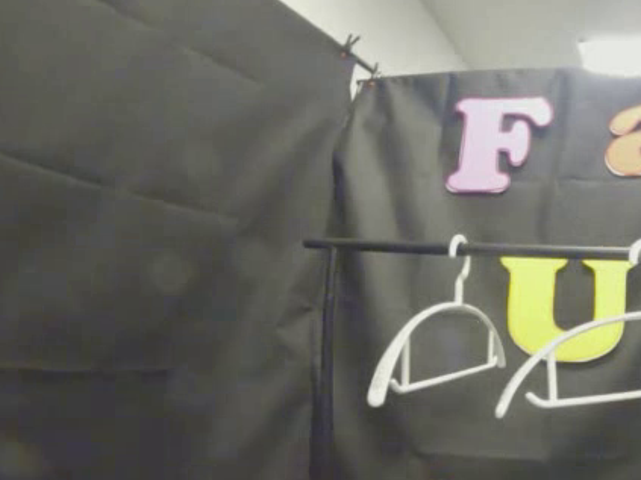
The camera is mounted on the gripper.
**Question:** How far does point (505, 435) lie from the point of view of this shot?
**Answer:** Looks like 0.95 metres.

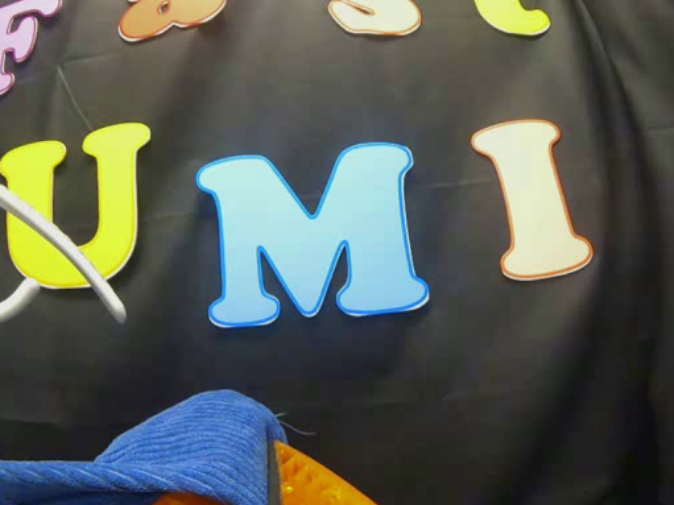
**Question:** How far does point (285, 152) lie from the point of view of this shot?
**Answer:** Looks like 0.68 metres.

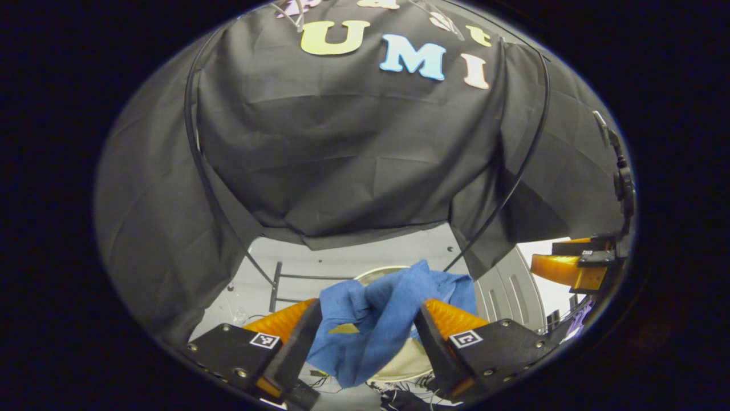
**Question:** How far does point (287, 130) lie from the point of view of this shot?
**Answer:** Looks like 0.65 metres.

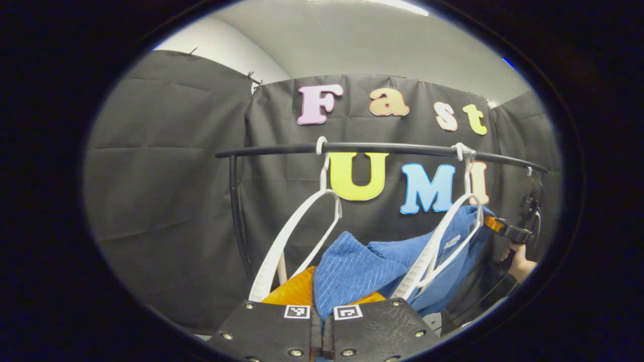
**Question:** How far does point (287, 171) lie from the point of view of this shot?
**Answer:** Looks like 0.88 metres.

